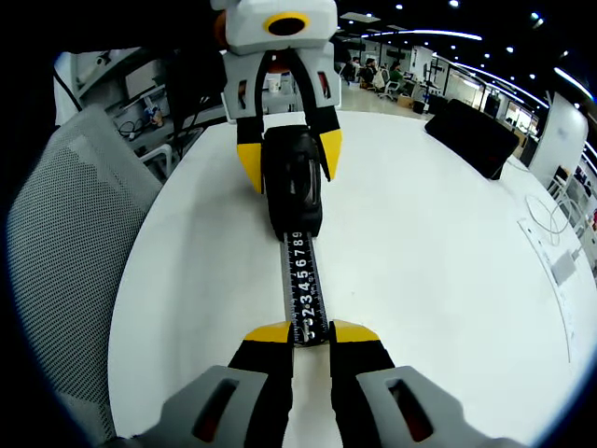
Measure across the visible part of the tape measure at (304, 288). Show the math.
True span ≈ 2.2 cm
Opposite edges: (289, 291), (320, 286)
Span in the image = √((320 − 289)² + (291 − 286)²) = 31 px
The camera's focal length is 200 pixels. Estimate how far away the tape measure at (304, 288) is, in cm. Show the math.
Distance = focal length × true span ÷ span in the image = 200 × 2.2 ÷ 31 = 14.2 cm
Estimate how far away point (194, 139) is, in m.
1.139
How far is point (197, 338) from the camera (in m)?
0.116
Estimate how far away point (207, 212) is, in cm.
20.5
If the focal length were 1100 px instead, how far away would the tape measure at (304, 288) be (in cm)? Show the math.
Distance = focal length × true span ÷ span in the image = 1100 × 2.2 ÷ 31 = 78.1 cm
